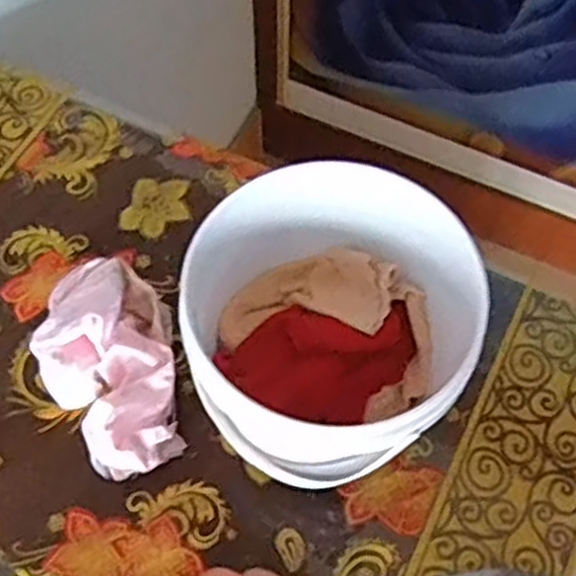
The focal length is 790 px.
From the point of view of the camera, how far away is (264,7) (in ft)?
4.195

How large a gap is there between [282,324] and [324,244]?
5.7cm

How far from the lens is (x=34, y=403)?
54.9 cm

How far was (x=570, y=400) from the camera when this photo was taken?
0.553 metres

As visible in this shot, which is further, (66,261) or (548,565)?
(66,261)

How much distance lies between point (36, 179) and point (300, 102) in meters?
0.868

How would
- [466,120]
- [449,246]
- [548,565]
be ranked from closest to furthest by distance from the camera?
[449,246] < [548,565] < [466,120]

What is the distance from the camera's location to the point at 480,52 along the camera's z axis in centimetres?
118.4

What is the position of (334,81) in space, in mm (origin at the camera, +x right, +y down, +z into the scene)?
(81, -356, 1374)

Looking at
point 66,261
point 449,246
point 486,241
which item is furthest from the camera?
point 486,241

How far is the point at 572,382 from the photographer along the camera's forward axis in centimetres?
56.0

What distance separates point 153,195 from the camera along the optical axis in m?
0.631

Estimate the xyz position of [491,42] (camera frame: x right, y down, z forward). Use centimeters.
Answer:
(29.9, -35.9, 116.3)

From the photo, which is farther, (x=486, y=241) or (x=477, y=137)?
(x=486, y=241)

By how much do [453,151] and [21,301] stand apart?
3.122 feet

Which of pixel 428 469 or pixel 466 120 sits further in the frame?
pixel 466 120

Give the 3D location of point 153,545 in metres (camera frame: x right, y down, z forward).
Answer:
(-0.086, 0.165, 0.504)

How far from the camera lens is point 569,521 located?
0.512 meters

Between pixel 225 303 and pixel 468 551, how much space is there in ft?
0.735

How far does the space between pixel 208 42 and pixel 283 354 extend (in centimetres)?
91.6

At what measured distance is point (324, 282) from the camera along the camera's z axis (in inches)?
20.57

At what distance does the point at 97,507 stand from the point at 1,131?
0.327m

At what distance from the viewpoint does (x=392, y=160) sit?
1.463 metres
